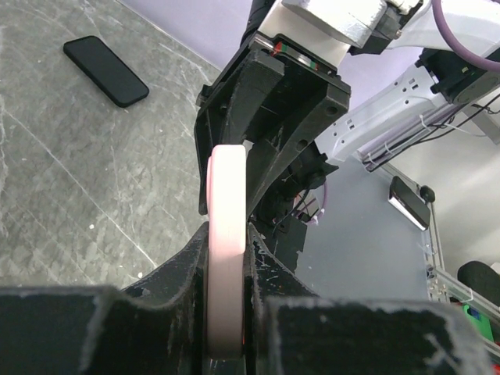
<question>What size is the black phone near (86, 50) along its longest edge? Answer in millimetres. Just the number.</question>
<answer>154</answer>
